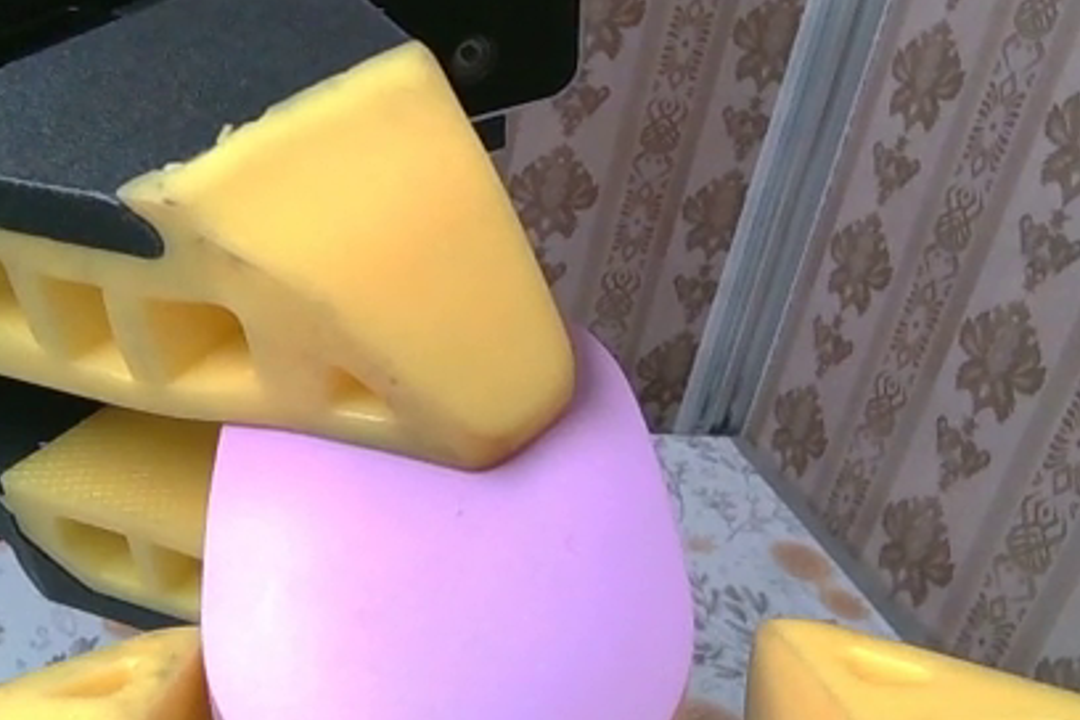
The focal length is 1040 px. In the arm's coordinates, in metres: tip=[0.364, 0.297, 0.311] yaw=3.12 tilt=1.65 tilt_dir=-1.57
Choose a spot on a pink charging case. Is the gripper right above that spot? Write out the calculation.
Pink charging case: at (446, 676)
Going straight down, the gripper lands at: (492, 673)
Offset right in the picture ≈ -0.007 m
Offset up in the picture ≈ -0.014 m
Picture right, in the arm's axes = (cos(yaw), sin(yaw)) = (cos(3.12), sin(3.12)) = (-1.000, 0.022)
Picture up, in the arm's axes = (-sin(yaw), cos(yaw)) = (-0.022, -1.000)
Move = offset right × picture right + offset up × picture up = -0.007 × (-1.000, 0.022) + (-0.014) × (-0.022, -1.000) = (0.007, 0.014) m
Target = tip + move = (0.364, 0.297) + (0.007, 0.014) = (0.371, 0.311) m
Length of the move = √(0.007² + 0.014²) = 0.016 m
Lined up (within 0.02 m)? 0.016 < 0.02, so yes
